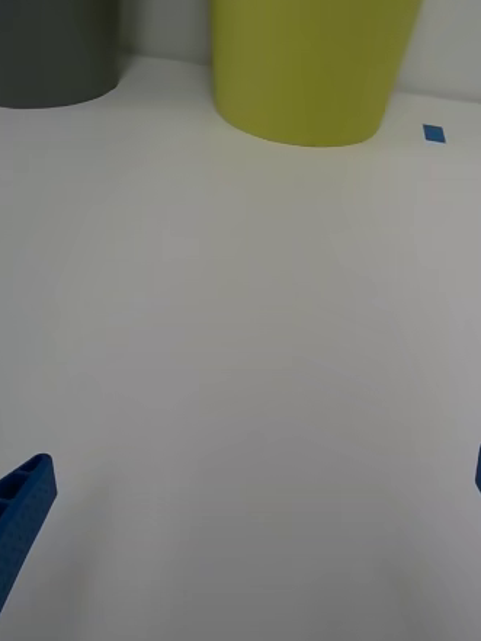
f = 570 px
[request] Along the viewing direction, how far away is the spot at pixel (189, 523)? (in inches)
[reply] Around 8.6in
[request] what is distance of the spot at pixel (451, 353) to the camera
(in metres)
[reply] Around 0.298m
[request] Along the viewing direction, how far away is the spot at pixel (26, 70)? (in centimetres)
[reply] Around 45.9cm
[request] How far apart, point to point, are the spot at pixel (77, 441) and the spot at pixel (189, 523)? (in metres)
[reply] Around 0.060m
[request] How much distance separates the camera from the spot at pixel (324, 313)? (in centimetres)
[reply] Around 31.4cm
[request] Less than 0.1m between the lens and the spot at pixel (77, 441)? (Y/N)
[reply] N
